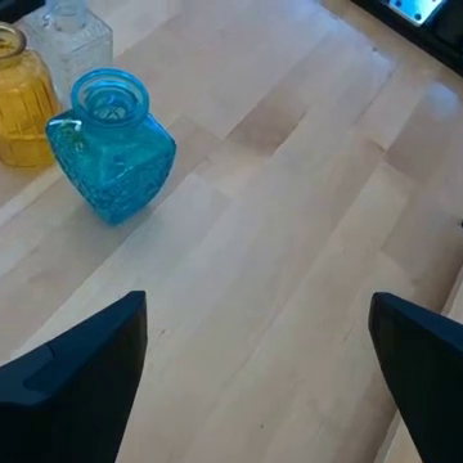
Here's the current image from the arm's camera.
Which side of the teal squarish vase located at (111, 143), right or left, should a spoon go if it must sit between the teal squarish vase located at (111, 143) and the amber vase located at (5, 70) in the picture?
left
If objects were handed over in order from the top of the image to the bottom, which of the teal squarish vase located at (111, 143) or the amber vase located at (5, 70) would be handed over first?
the amber vase
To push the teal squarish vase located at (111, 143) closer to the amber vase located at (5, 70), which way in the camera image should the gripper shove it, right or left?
left
